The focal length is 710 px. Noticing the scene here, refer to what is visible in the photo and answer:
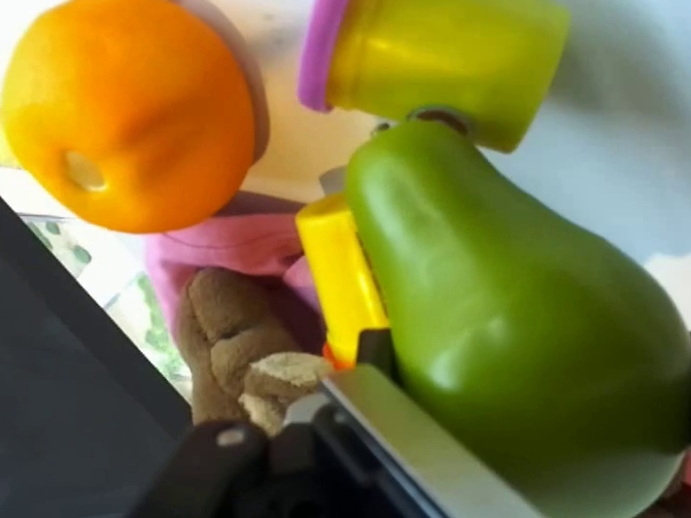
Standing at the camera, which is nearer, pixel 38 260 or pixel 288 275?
pixel 288 275

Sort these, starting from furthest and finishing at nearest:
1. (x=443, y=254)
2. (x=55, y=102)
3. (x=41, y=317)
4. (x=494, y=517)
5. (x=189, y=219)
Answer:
(x=41, y=317) > (x=189, y=219) > (x=55, y=102) > (x=443, y=254) > (x=494, y=517)

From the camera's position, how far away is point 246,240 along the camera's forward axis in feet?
0.857

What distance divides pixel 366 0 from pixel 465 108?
0.104 feet

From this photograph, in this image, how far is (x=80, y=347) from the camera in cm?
107.7

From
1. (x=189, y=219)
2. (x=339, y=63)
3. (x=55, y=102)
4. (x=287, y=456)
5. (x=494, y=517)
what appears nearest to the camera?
(x=494, y=517)

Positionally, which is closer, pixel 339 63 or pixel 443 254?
pixel 443 254

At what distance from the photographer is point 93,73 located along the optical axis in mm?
200

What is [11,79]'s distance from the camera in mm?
216

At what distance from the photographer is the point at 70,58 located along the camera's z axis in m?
0.201

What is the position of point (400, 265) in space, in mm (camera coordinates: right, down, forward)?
(11, 1, 143)

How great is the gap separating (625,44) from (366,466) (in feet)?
0.419

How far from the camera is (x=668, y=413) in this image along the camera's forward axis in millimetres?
131

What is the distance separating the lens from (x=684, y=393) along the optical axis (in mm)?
134

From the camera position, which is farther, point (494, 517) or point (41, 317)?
point (41, 317)

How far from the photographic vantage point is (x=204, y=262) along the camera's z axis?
0.268m

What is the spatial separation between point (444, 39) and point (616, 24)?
51 mm

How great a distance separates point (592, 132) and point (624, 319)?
85 mm

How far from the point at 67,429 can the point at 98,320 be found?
0.527ft

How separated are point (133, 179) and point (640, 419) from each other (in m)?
0.153

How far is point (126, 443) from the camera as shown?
1.112 metres

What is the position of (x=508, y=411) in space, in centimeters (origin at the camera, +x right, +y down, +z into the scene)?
(2.9, 2.7, 12.5)

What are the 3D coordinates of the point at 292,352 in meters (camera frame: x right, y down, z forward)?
(-0.018, 0.032, 0.250)
